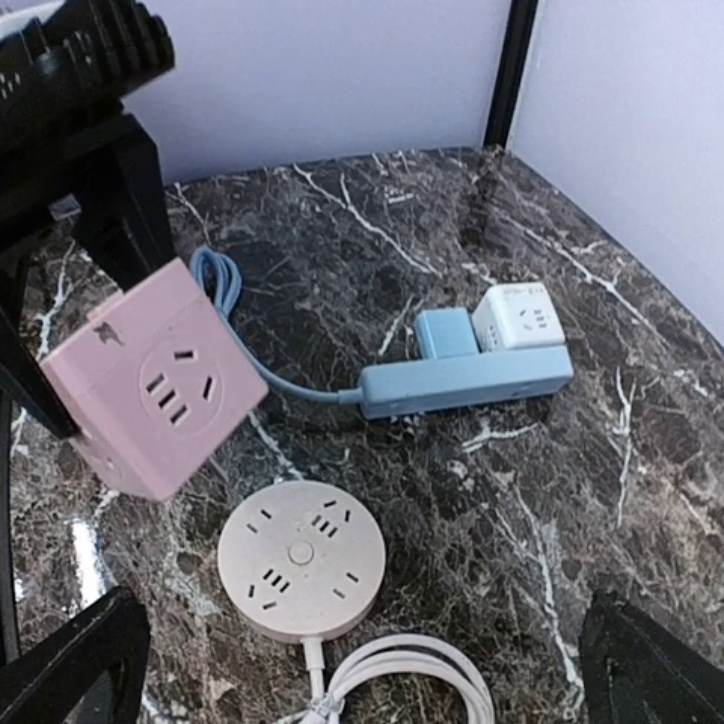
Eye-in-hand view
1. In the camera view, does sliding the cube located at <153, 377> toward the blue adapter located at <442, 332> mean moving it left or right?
right
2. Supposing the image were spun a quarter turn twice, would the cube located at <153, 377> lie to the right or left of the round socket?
right
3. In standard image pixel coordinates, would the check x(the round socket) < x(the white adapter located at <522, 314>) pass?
yes
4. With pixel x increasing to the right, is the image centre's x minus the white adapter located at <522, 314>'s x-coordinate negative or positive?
negative
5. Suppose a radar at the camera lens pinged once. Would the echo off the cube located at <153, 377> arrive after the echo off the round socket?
no
